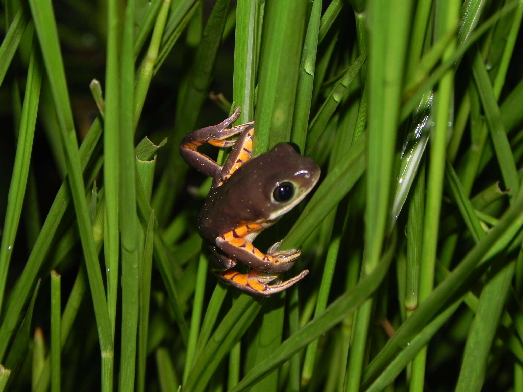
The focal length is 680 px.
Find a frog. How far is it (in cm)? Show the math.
Position in the image: (248, 204)
Edge pixels: (236, 109), (261, 295)
Apparent size = sqrt((261 - 236)^2 + (295 - 109)^2) = 188 px
Real size ≈ 4.2 cm
Depth = focal length * real size / apparent size = 680 * 4.2 / 188 = 15.2 cm
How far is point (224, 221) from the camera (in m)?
0.158
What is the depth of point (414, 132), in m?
0.136
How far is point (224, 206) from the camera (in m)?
0.156
